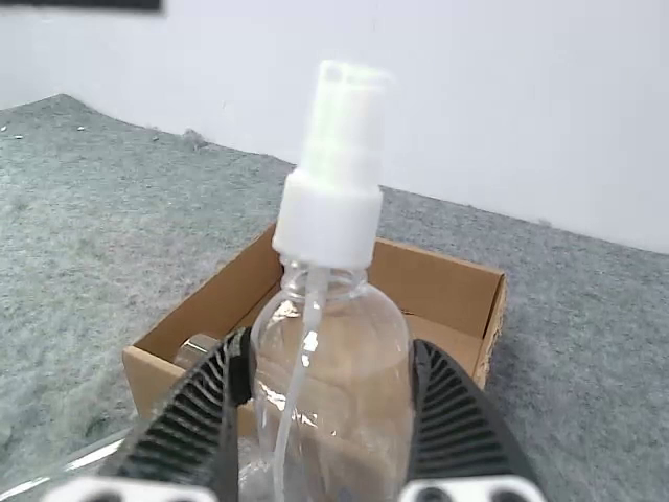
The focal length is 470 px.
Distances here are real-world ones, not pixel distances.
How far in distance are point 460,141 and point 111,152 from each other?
0.378 meters

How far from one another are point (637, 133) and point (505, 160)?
103 millimetres

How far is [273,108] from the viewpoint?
516 mm

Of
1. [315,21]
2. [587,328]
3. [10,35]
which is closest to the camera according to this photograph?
[587,328]

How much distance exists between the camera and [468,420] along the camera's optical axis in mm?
91

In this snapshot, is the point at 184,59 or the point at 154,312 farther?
the point at 184,59

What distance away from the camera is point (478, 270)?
28.9cm

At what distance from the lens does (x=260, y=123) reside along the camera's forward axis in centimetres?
53.4

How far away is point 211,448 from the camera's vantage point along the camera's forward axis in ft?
0.293

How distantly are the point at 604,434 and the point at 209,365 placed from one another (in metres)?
0.236

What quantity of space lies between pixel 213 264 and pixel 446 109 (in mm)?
249

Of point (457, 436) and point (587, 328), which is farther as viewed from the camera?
point (587, 328)

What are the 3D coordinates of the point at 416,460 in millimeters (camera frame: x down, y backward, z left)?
(37, -85, -13)

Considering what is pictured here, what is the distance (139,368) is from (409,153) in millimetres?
327

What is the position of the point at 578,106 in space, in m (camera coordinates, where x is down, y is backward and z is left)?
(-0.118, -0.382, -0.189)

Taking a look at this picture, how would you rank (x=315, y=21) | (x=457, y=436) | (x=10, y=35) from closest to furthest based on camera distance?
(x=457, y=436)
(x=315, y=21)
(x=10, y=35)

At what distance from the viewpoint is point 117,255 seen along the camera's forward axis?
14.70 inches

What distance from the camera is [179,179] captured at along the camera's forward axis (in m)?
0.479

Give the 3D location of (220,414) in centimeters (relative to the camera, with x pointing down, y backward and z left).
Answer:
(3.4, -9.8, 2.6)

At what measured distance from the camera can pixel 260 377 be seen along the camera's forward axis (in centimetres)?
11.8

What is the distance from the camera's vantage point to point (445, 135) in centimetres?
44.4

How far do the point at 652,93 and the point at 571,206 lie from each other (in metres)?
0.109

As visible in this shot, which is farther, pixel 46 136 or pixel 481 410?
pixel 46 136
